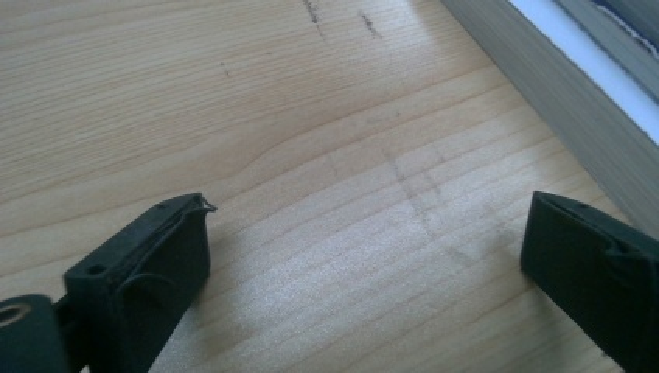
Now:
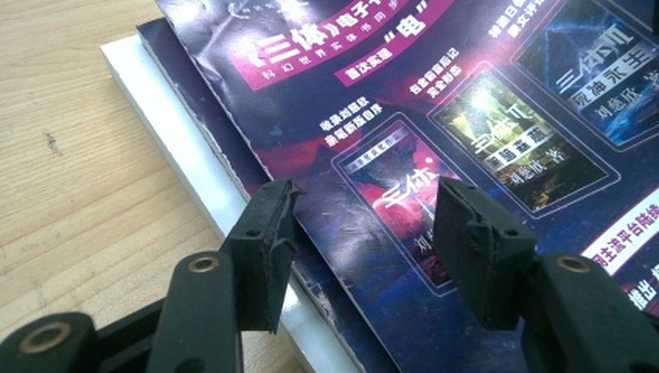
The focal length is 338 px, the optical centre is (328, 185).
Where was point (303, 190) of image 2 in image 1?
moved
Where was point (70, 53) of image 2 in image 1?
out of view
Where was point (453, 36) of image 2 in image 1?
out of view
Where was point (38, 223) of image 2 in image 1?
[375, 99]
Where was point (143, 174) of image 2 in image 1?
[469, 69]
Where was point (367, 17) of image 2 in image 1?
out of view
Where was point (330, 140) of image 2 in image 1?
out of view
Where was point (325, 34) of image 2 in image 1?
out of view
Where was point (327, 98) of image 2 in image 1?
out of view
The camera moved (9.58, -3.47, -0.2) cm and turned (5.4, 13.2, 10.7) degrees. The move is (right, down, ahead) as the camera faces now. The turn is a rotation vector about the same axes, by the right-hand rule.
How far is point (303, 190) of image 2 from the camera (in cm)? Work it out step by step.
In image 1: it moved, so can't triangulate
Depth ≈ 9.7 cm
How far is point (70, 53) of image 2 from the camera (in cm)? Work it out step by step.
In image 1: out of view, so can't triangulate
Depth ≈ 18.1 cm
